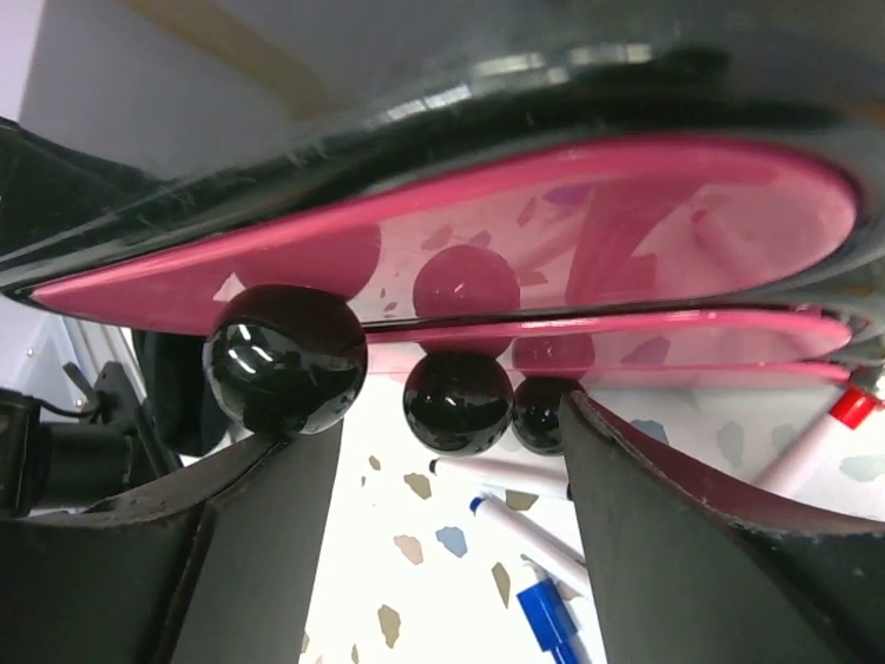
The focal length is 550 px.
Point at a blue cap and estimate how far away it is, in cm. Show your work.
Position in the image: (542, 605)
Opposite edges: (535, 634), (570, 617)
Apparent size = sqrt((570 - 535)^2 + (634 - 617)^2) = 39 px
Real size ≈ 1.5 cm
Depth = focal length * real size / apparent size = 550 * 1.5 / 39 = 21.2 cm
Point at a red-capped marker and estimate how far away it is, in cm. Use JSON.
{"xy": [797, 464], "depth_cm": 18.0}
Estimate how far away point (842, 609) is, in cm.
4.7
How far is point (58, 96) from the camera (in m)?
0.116
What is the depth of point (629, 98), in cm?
4.6
